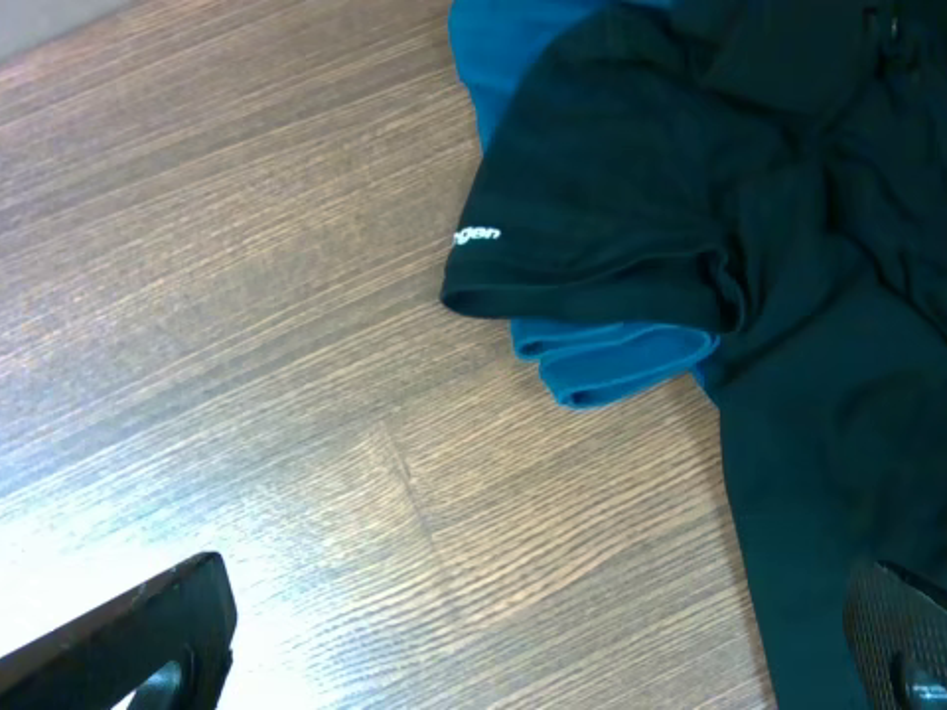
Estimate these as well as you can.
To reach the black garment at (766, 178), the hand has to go right.
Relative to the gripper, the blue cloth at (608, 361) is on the right.
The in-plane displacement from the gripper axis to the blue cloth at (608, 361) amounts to 0.02 m right and 0.05 m down.
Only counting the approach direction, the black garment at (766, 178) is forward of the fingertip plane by 0.22 m.
